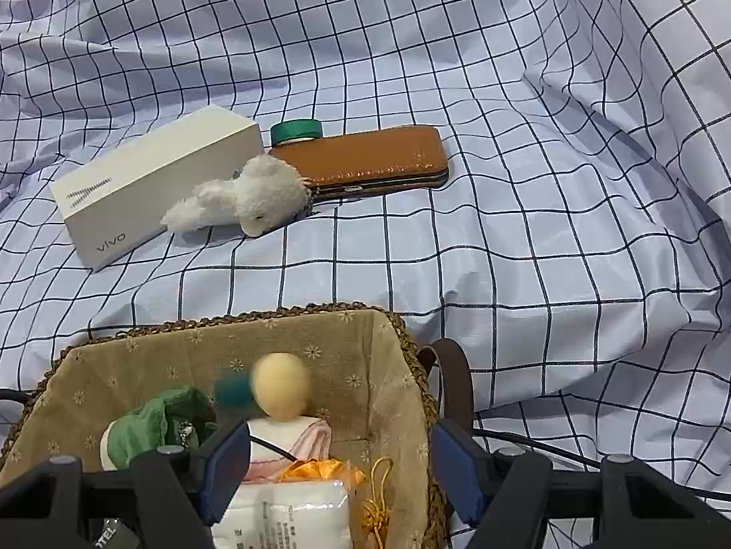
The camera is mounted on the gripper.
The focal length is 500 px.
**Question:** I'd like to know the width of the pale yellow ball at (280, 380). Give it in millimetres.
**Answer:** About 38 millimetres.

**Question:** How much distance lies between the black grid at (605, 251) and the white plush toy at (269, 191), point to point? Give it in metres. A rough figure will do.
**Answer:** About 0.24 metres.

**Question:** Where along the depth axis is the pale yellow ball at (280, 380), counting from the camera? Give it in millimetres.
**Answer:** About 297 millimetres.

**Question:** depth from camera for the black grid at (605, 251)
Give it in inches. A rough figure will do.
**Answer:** About 12 inches.

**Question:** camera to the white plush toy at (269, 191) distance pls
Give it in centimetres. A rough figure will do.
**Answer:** About 34 centimetres.

